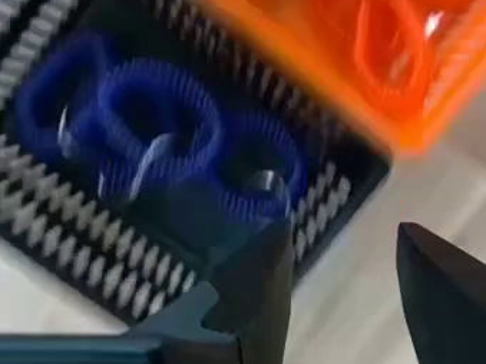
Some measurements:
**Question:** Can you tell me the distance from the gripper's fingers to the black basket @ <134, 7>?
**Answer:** about 157 mm

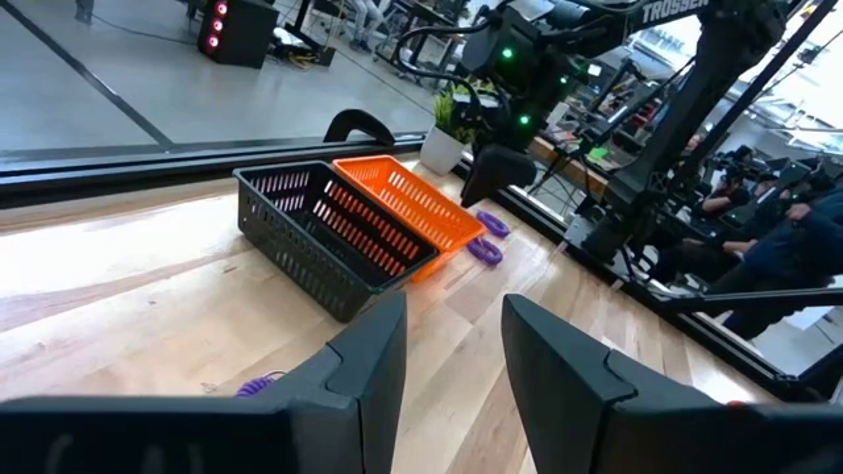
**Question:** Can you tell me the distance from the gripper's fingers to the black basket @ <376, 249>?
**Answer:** about 310 mm

